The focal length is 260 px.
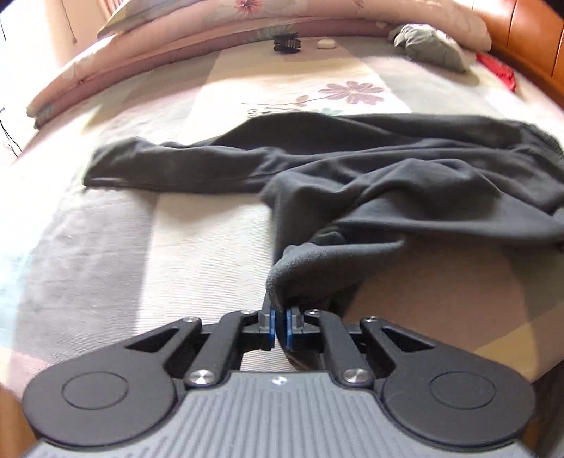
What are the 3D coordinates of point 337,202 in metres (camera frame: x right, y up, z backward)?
(0.042, 0.025, -0.183)

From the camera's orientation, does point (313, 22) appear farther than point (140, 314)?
Yes

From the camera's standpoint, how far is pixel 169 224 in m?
0.249

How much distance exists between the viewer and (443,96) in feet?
1.173

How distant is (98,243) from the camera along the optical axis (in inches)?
9.84

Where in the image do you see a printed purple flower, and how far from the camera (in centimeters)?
(350, 92), 38.0 centimeters

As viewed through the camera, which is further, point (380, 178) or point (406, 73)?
point (406, 73)

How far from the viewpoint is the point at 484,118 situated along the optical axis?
0.812ft

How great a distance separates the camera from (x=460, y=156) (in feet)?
0.739

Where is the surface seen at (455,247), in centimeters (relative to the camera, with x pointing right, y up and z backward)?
(15.6, -0.8, -19.4)

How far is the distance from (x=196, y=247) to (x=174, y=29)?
0.766m

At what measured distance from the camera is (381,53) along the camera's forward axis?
501mm

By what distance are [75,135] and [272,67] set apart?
1.673 ft

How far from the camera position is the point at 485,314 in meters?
0.158

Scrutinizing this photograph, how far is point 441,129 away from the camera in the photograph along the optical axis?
25.4 cm

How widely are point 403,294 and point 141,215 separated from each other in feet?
0.884

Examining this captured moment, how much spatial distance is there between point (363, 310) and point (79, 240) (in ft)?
1.063
